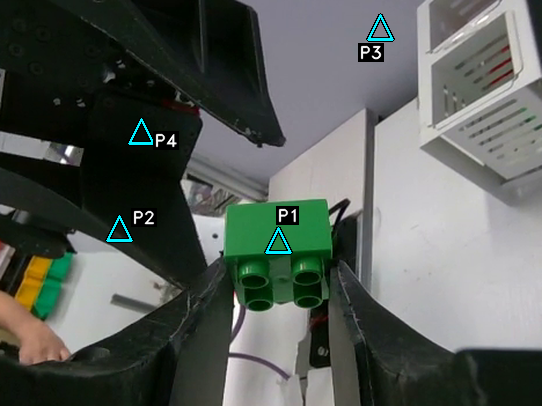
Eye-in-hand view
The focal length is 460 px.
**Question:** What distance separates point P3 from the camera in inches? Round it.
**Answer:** 24 inches.

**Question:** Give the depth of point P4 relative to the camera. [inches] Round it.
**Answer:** 9 inches.

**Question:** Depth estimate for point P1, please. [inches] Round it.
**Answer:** 5 inches.

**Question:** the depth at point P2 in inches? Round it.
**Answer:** 8 inches.

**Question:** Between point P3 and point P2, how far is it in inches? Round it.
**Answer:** 21 inches.

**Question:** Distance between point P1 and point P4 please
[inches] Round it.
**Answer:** 5 inches.

